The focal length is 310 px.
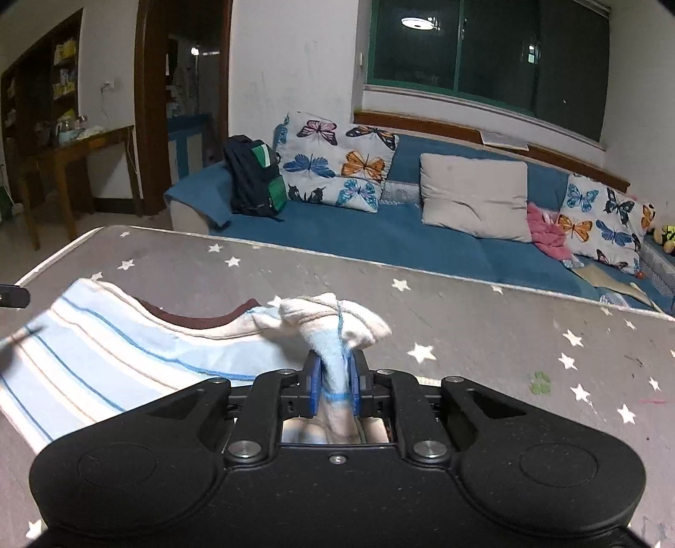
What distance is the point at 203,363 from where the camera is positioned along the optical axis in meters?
0.237

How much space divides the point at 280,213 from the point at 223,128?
0.927 m

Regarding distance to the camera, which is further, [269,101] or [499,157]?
[269,101]

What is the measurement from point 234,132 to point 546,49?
8.346ft

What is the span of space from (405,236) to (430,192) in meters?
0.388

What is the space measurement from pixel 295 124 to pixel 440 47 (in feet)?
4.699

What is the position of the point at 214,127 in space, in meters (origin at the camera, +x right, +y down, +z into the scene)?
(-1.409, -1.740, 3.063)

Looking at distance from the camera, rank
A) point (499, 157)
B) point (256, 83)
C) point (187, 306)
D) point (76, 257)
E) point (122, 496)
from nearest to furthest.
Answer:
point (122, 496), point (187, 306), point (76, 257), point (499, 157), point (256, 83)

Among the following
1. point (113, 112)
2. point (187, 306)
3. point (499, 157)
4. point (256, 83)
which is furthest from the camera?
point (113, 112)

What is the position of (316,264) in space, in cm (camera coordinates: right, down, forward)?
(-3.0, -2.2, 40.8)

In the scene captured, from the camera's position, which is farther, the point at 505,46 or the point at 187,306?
the point at 505,46

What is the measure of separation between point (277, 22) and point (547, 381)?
2073 mm

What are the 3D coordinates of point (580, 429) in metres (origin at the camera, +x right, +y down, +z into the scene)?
(0.054, 0.033, 0.050)

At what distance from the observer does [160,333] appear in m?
0.256

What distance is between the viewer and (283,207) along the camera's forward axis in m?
1.451

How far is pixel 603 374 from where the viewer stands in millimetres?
258

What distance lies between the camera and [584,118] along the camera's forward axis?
1.792 m

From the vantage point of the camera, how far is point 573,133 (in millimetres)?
1831

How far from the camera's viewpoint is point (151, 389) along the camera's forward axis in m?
0.208

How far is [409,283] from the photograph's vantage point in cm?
38.8

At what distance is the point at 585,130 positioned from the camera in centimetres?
183.8

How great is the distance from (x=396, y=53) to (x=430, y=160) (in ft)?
4.003

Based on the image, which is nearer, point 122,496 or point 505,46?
point 122,496
